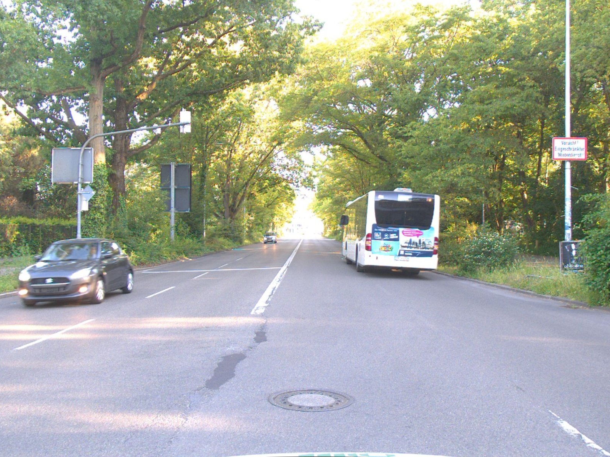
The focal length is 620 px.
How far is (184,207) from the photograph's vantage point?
40.5 meters

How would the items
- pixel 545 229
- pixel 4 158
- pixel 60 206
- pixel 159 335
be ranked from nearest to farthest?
pixel 159 335 < pixel 545 229 < pixel 4 158 < pixel 60 206

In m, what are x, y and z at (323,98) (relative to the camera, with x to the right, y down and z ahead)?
(1.15, -7.52, 37.24)

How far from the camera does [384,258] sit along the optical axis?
20420 mm

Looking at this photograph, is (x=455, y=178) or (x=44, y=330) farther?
(x=455, y=178)

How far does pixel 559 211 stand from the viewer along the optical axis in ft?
122

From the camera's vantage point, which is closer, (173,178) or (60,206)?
(173,178)

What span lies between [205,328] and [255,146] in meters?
58.6

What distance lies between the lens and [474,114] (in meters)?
27.2

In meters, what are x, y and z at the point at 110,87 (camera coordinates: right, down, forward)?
(-10.01, -6.93, 31.86)

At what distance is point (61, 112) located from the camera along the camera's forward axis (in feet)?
100

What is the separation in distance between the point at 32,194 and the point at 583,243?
48.5 metres

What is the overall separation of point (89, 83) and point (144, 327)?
23.0 m

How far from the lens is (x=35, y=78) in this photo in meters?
20.0

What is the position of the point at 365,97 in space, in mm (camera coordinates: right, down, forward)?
(4121, -8563, 41954)

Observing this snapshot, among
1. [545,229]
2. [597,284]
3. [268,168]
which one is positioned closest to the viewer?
[597,284]

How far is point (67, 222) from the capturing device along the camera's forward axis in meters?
41.2

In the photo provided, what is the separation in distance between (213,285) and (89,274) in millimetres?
4393

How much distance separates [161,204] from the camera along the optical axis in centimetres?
3333

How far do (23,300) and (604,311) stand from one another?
13867 millimetres

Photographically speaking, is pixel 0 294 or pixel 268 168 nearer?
pixel 0 294

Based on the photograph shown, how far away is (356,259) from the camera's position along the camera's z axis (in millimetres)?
24656

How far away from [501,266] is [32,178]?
131 feet
